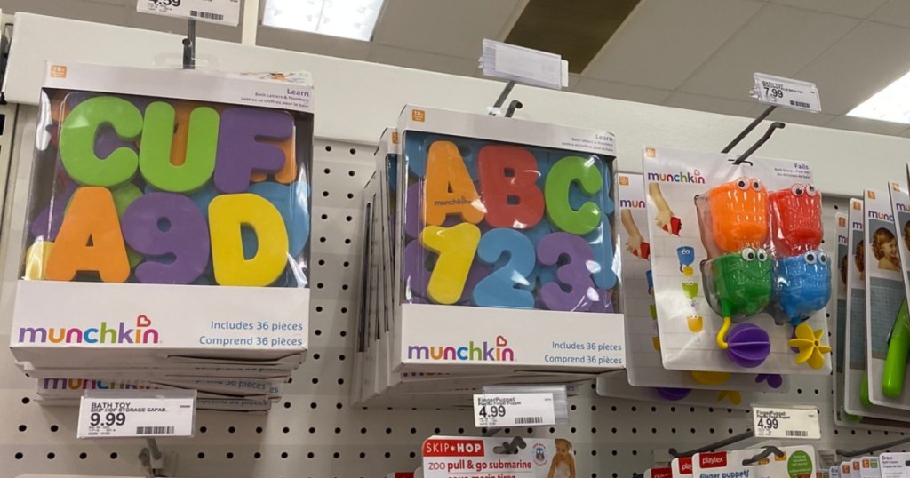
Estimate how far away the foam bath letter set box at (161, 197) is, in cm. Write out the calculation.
Edge pixels: (26, 214), (310, 214)
Physical size: about 25.4 cm
Apparent size = 310 - 26 = 284 px
Focal length: about 780 px
Distance = focal length * physical size / apparent size = 780 * 25.4 / 284 = 69.8 cm
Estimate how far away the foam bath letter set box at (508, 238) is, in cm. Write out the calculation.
Edge pixels: (505, 117), (505, 369)
Physical size: about 25.5 cm
Apparent size = 369 - 117 = 252 px
Distance = focal length * physical size / apparent size = 780 * 25.5 / 252 = 78.9 cm
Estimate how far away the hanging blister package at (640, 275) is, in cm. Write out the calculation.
Edge pixels: (619, 171), (775, 390)
Physical size: about 35.2 cm
Apparent size = sqrt((775 - 619)^2 + (390 - 171)^2) = 269 px
Distance = focal length * physical size / apparent size = 780 * 35.2 / 269 = 102.1 cm
